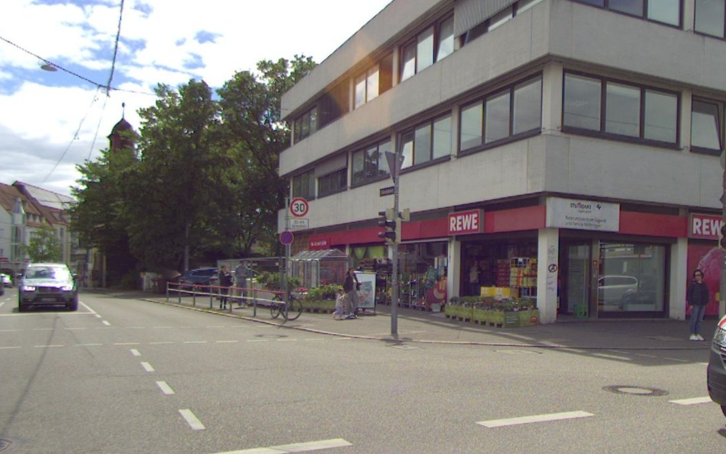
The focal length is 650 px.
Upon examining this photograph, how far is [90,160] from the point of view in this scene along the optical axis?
170 feet

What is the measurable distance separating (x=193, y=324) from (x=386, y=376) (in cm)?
941

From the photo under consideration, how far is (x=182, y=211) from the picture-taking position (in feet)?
147

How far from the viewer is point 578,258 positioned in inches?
782

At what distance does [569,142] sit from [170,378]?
1332 centimetres

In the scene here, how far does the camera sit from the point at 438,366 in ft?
32.7

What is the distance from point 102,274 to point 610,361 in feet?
178

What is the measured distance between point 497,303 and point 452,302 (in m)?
2.31

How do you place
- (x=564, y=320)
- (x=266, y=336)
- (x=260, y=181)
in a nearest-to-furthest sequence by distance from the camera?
(x=266, y=336) → (x=564, y=320) → (x=260, y=181)

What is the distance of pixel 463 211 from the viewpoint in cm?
2153

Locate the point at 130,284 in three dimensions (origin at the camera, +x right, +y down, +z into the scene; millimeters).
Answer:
(-18573, 4482, 52686)

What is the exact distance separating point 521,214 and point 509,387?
37.0ft

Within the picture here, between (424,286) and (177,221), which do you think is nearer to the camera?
(424,286)

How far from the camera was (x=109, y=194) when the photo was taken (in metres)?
53.4

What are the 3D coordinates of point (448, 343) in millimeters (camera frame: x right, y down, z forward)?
(1810, 2353, 13359)

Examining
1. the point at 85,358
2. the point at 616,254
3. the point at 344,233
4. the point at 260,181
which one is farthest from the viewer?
the point at 260,181

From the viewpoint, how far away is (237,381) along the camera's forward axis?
27.6 feet

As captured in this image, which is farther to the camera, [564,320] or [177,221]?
[177,221]

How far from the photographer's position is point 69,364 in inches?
386

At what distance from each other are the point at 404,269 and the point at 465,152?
578 centimetres

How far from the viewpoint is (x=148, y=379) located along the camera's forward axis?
333 inches

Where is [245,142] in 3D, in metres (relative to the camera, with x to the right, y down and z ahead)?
(-8.53, -5.84, 48.09)
